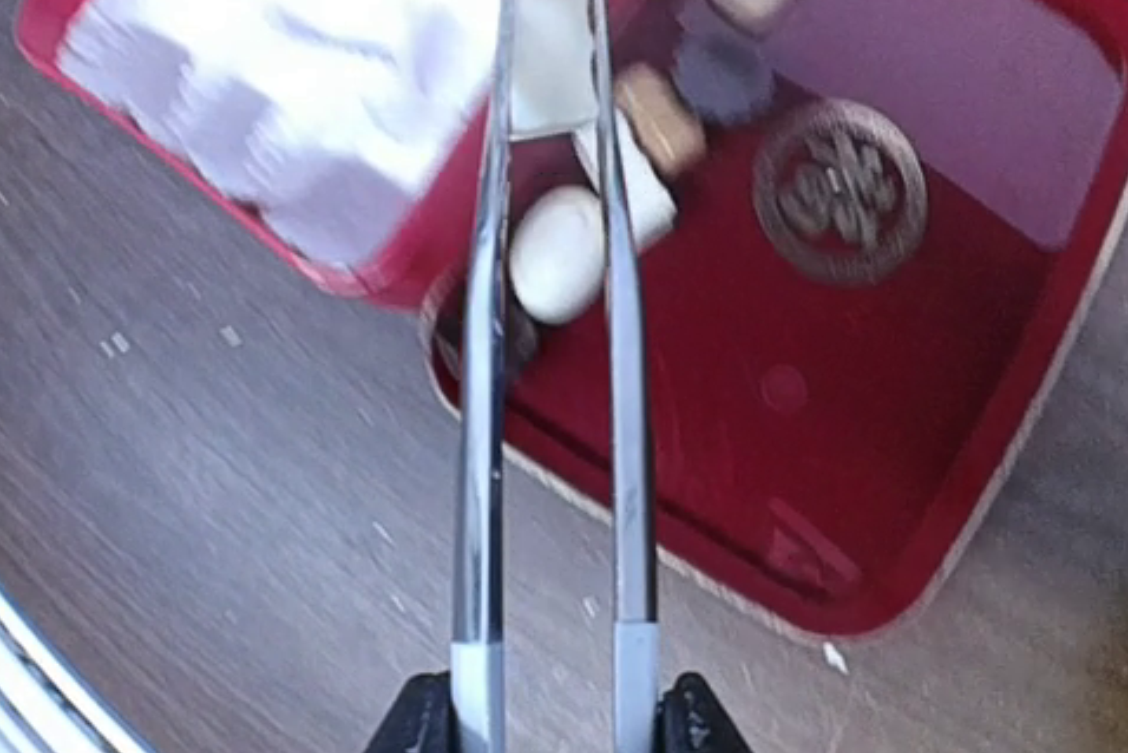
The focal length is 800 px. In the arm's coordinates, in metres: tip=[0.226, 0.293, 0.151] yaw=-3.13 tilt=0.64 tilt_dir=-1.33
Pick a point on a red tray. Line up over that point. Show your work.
Red tray: pixel (841, 426)
Going straight down, the gripper lands at: (557, 709)
Gap right in the image ≈ 0.062 m
Gap up in the image ≈ 0.037 m
Image right, in the arm's axes = (cos(yaw), sin(yaw)) = (cos(-3.13), sin(-3.13)) = (-1.000, -0.012)
Image up, in the arm's axes = (-sin(yaw), cos(yaw)) = (0.012, -1.000)
Move = gap right × image right + gap up × image up = 0.062 × (-1.000, -0.012) + 0.037 × (0.012, -1.000) = (-0.062, -0.038) m
Goal = tip + move = (0.226, 0.293) + (-0.062, -0.038) = (0.164, 0.255) m
Length of the move = √((-0.062)² + (-0.038)²) = 0.073 m
Lined up before moving (within 0.02 m)? 0.073 ≥ 0.02, so no
